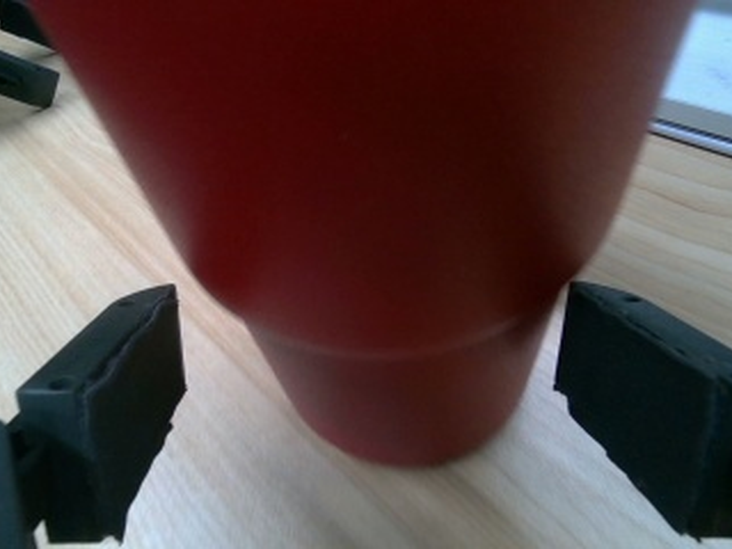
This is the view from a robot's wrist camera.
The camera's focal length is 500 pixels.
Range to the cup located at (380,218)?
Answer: The cup located at (380,218) has a depth from the camera of 0.061 m.
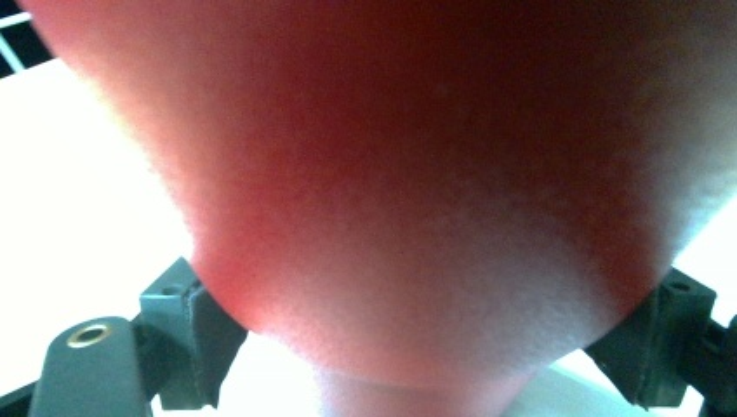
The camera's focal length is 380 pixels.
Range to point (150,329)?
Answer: Point (150,329) has a depth from the camera of 0.067 m.
